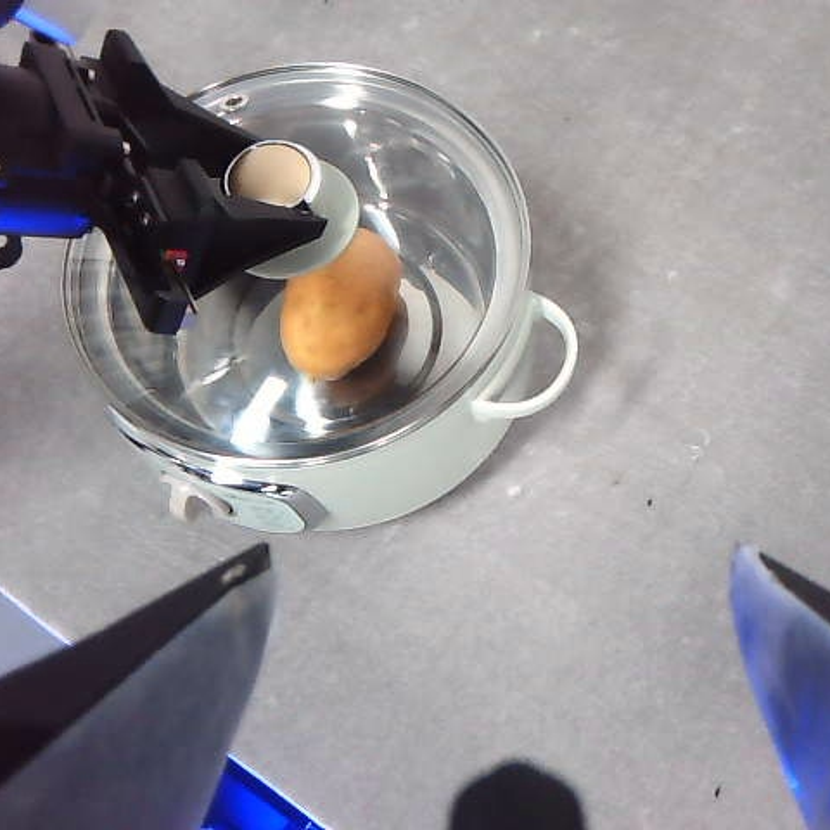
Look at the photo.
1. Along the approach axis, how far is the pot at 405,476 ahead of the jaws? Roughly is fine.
253mm
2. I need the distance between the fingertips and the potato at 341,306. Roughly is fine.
316mm
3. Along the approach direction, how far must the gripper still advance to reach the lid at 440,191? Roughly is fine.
348mm
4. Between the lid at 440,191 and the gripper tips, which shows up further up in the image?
the lid at 440,191
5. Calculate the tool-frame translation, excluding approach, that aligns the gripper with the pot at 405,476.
left by 52mm, down by 106mm
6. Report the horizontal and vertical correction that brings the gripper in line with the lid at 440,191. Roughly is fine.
left by 36mm, up by 29mm
